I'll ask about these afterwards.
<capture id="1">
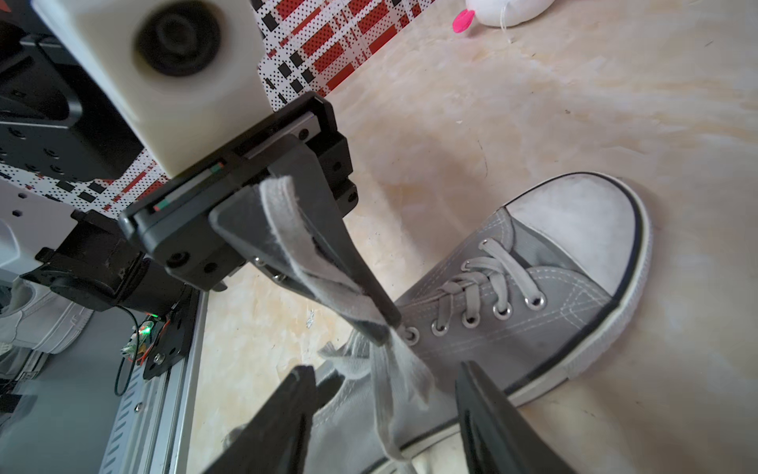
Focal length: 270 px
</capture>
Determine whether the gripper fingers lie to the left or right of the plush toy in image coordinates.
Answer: left
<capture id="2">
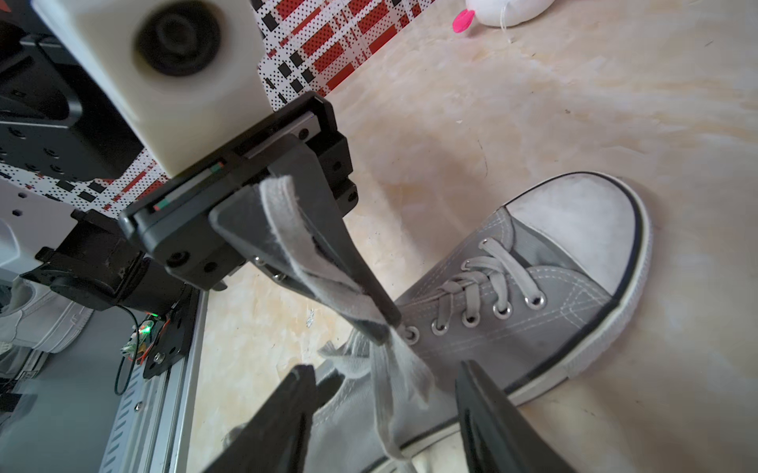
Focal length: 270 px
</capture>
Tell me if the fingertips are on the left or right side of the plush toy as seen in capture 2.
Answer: left
